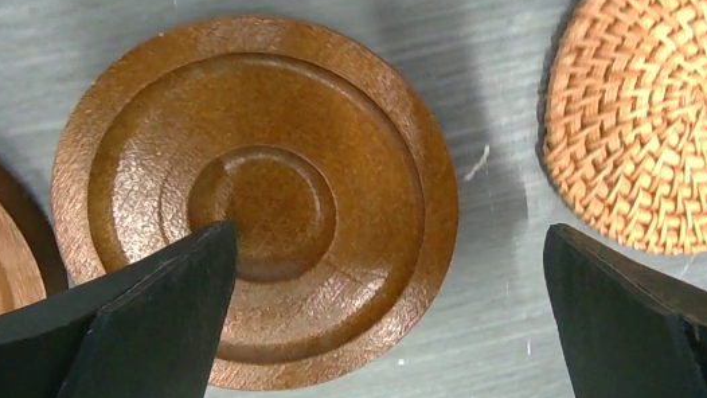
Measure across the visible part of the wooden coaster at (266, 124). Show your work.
Physical span ~ 10.8 cm
Edge pixels: (102, 76), (421, 314)
Span in the image = sqrt((421 - 102)**2 + (314 - 76)**2) = 398 px
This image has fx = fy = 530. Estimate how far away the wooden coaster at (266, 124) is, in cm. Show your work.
Depth = focal length * physical span / span in the image = 530 * 10.8 / 398 = 14.4 cm
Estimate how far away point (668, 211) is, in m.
0.161
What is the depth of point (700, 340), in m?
0.073
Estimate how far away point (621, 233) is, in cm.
16.1
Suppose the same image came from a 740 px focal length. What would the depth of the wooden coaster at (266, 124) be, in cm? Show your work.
Depth = focal length * physical span / span in the image = 740 * 10.8 / 398 = 20.1 cm
